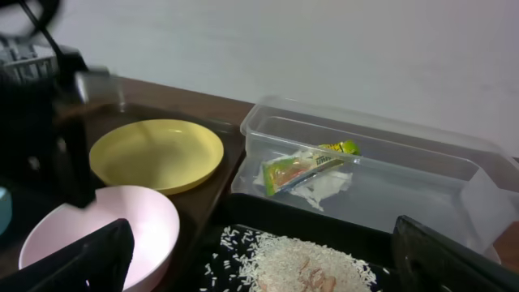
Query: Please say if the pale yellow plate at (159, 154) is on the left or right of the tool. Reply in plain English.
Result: The lateral correction needed for the pale yellow plate is to the left.
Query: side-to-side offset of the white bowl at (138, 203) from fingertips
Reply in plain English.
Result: Laterally, the white bowl at (138, 203) lies away from the gripper tips by 124 mm left.
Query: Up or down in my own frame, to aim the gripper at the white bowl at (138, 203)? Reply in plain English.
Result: In the end effector's frame, pointing straight at the white bowl at (138, 203) requires the gripper to move down.
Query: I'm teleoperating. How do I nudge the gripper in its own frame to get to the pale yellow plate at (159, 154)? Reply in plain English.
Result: In the tool frame, the offset from the fingertips to the pale yellow plate at (159, 154) is 152 mm left, 109 mm down and 287 mm forward.
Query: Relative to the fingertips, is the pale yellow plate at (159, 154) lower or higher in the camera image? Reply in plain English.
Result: The pale yellow plate at (159, 154) is higher in the camera image.
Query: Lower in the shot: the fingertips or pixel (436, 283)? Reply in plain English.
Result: In the shot, pixel (436, 283) appears lower than the fingertips.
